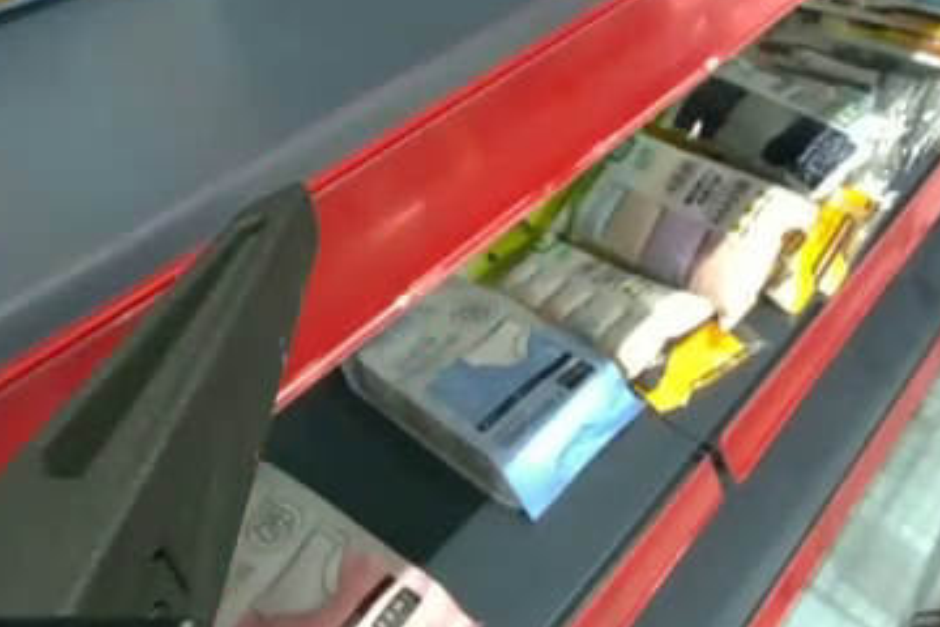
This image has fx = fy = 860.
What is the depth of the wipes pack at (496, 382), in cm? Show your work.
Physical size ~ 12.4 cm
Endpoints: (438, 455), (544, 322)
Apparent size = sqrt((544 - 438)**2 + (455 - 322)**2) = 170 px
Depth = focal length * physical size / apparent size = 860 * 12.4 / 170 = 62.7 cm
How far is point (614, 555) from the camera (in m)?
0.574
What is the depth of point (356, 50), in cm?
22.1
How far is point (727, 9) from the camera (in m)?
0.297
